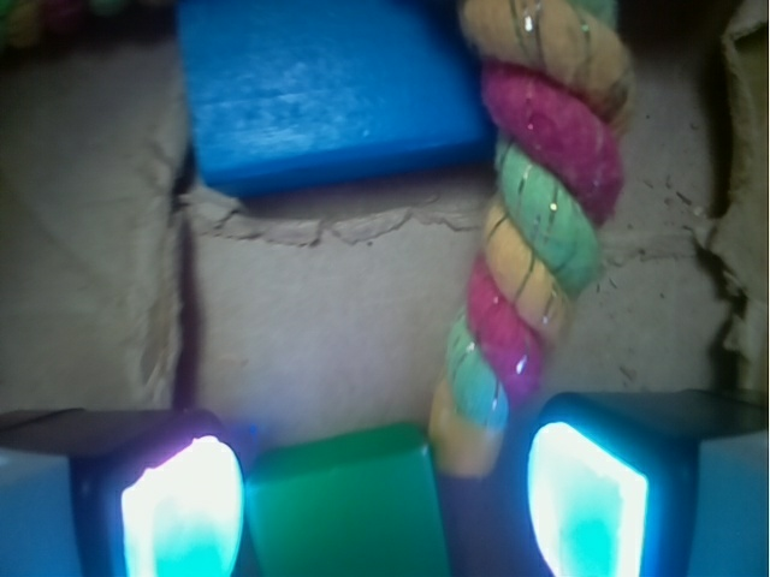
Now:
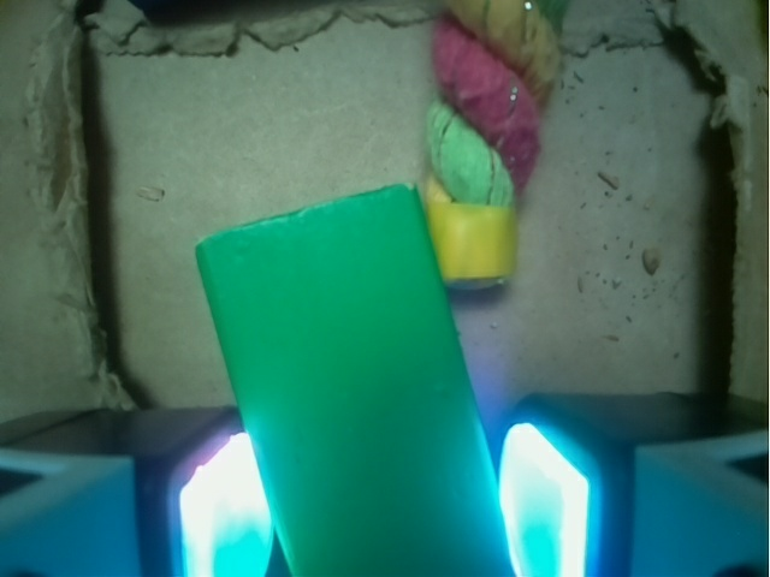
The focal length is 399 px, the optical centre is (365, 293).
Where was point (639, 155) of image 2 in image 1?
[657, 354]
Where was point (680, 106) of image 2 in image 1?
[700, 308]
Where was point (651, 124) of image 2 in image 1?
[671, 326]
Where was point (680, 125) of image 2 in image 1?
[697, 326]
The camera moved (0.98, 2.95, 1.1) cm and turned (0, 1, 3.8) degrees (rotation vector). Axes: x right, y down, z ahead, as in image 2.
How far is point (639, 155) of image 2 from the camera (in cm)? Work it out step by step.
Same point in image 1: (657, 354)
Lens distortion: too large to triangulate
Estimated depth ≈ 6.0 cm
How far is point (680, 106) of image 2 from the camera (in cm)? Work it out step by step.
Same point in image 1: (700, 308)
Lens distortion: too large to triangulate
Estimated depth ≈ 6.0 cm
